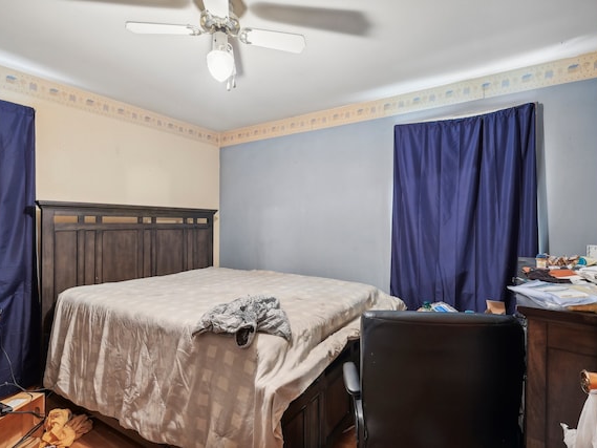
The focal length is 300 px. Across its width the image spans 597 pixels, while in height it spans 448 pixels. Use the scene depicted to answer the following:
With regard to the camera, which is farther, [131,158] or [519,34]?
[131,158]

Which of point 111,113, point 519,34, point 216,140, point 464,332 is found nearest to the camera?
point 464,332

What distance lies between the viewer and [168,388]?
5.72 ft

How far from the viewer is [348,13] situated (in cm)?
181

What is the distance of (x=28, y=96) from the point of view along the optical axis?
2.64 metres

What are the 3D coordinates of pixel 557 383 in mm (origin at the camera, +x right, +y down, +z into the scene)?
(769, 472, 868)

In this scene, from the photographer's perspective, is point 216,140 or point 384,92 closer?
point 384,92

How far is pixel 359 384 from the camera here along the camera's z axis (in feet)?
4.35

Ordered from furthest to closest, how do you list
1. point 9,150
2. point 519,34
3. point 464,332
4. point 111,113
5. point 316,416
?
point 111,113 → point 9,150 → point 519,34 → point 316,416 → point 464,332

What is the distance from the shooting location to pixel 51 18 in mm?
1898

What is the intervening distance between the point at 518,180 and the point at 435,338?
2003 millimetres

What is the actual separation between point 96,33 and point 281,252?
2.62 metres

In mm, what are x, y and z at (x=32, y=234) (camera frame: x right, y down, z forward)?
(-2236, 88, 2618)

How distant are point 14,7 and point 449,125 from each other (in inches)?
124

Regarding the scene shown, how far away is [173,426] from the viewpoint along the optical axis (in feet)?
5.54

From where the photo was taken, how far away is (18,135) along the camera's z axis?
2529 mm

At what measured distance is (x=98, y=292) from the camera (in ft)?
8.03

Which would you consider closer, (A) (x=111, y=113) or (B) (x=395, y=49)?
(B) (x=395, y=49)

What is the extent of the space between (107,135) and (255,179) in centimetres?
164

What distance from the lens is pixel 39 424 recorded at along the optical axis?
2065 mm

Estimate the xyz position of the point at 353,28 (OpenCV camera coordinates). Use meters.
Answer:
(0.36, -1.27, 1.96)

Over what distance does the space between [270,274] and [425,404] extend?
95.4 inches

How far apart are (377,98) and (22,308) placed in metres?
3.68
